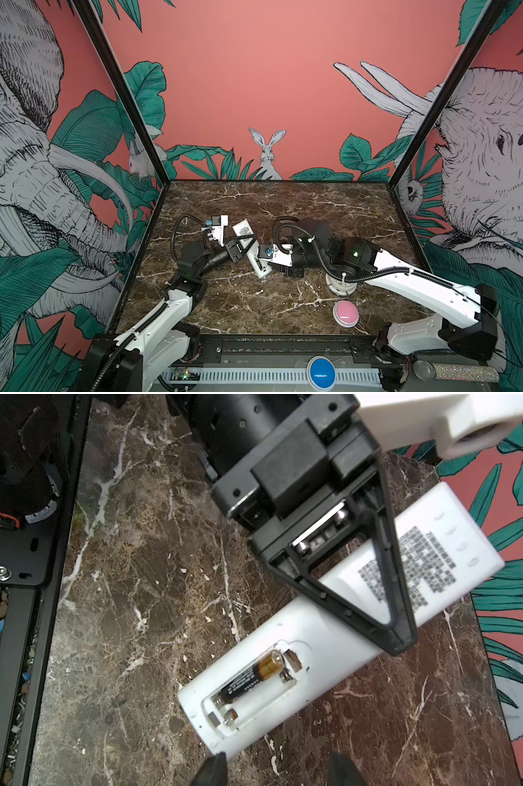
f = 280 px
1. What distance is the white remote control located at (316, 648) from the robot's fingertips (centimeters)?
6.7 centimetres
